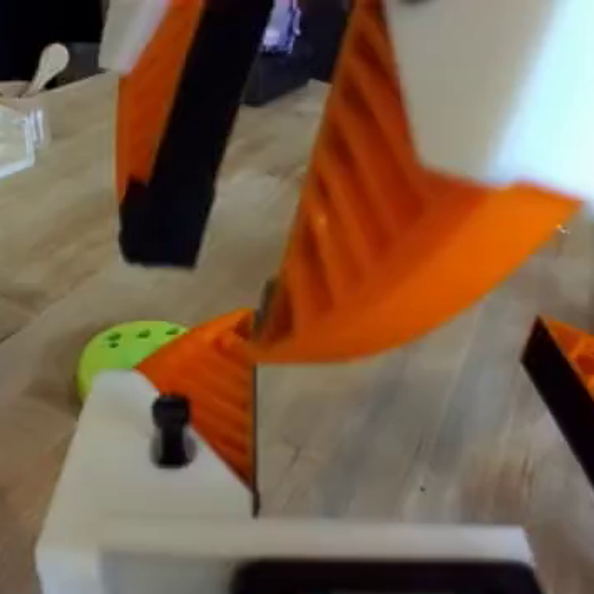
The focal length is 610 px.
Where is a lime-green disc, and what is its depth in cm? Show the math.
Position in the image: (116, 350)
Endpoints: (75, 375), (165, 321)
Span in the image = sqrt((165 - 75)^2 + (375 - 321)^2) = 105 px
Actual span ≈ 7.2 cm
Distance = focal length * actual span / span in the image = 610 * 7.2 / 105 = 41.8 cm
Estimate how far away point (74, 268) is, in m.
0.49
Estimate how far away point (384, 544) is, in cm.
9.0
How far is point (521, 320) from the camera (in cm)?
50.4
